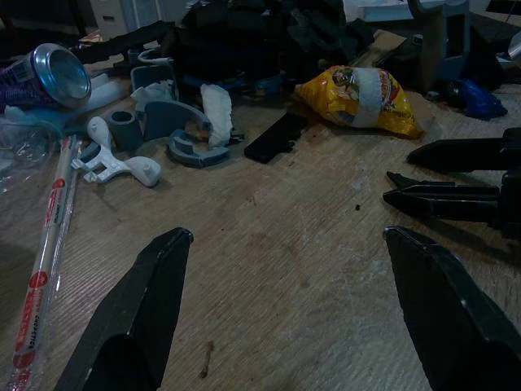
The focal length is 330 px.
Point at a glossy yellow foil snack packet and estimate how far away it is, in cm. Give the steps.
Position in the image: (358, 97)
Endpoints: (295, 86), (410, 105)
Size in pixels = √((410 - 295)² + (105 - 86)²) = 117 px
Real size ≈ 11.7 cm
Distance = focal length × real size / size in pixels = 330 × 11.7 / 117 = 33.0 cm
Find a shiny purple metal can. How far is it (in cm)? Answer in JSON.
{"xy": [49, 76], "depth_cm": 29.6}
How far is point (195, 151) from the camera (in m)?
0.30
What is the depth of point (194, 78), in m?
0.36
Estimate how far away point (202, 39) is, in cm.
33.2
